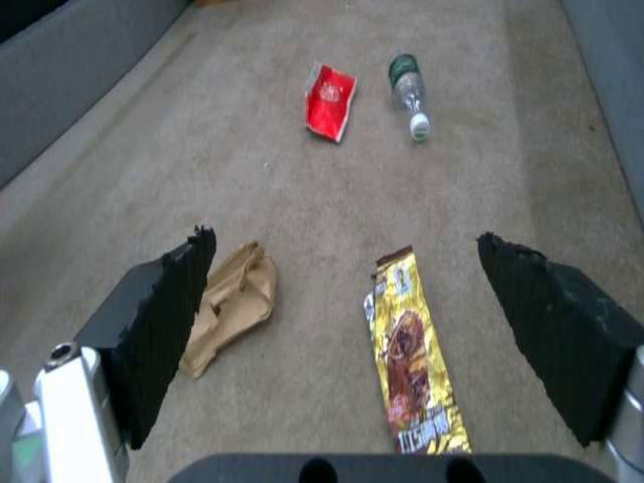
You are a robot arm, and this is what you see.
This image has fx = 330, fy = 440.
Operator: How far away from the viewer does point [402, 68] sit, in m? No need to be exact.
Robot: ~0.61 m
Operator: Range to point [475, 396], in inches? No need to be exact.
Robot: ~13 in
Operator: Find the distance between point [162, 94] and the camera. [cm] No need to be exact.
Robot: ~92 cm
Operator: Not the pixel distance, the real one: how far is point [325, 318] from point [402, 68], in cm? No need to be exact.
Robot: ~40 cm
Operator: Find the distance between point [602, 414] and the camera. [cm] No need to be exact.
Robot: ~8 cm
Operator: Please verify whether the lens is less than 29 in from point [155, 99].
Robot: no
